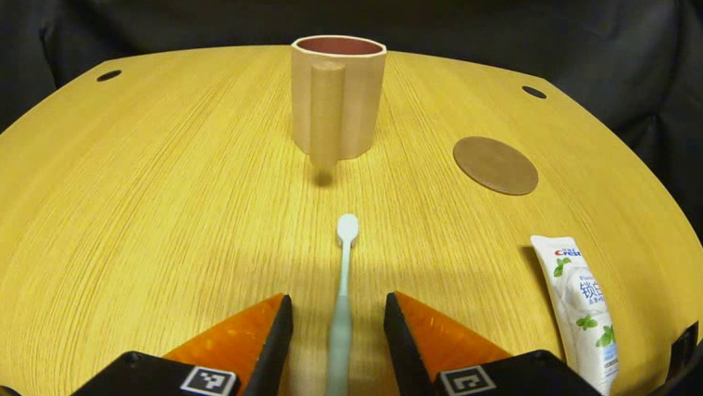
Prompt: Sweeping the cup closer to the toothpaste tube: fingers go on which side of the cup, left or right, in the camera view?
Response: Left.

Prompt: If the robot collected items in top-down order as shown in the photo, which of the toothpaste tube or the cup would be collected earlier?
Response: The cup.

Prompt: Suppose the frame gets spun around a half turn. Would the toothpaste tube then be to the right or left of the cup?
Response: Left.

